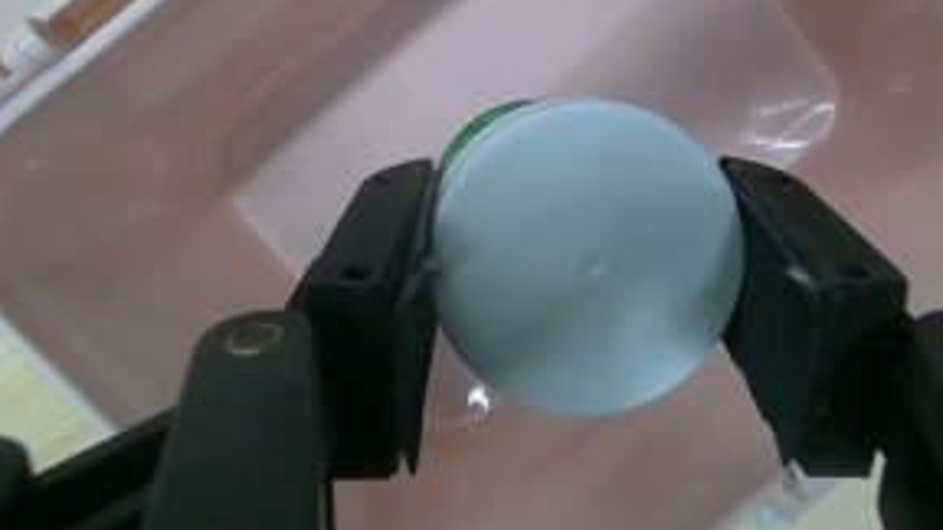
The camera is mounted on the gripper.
true width of the pale grey round plastic disc: 4.0 cm.
the pale grey round plastic disc range from camera: 9.0 cm.
